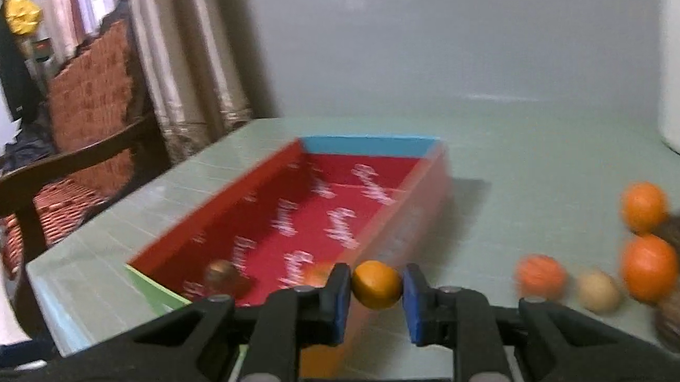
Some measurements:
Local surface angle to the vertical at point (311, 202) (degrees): 88
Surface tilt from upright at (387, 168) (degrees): 4
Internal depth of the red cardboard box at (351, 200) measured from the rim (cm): 5.4
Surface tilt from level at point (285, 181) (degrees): 83
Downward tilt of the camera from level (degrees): 27
